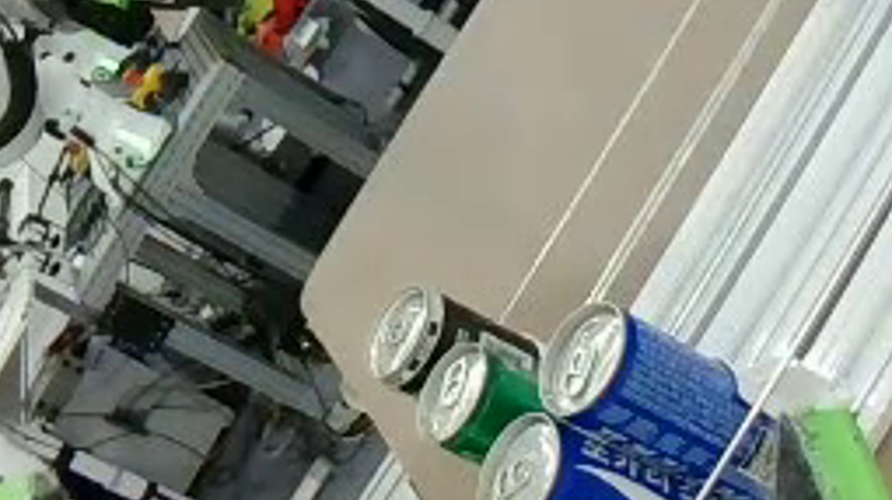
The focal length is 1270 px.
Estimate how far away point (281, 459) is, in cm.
307.2
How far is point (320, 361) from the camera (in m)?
2.895
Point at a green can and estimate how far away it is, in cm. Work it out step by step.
Position in the image: (480, 389)
Edges: (425, 436), (519, 363)
Apparent size = √((519 - 425)² + (436 - 363)²) = 119 px
Physical size ≈ 5.6 cm
Distance = focal length · physical size / apparent size = 1270 · 5.6 / 119 = 59.8 cm
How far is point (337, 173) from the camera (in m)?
3.218
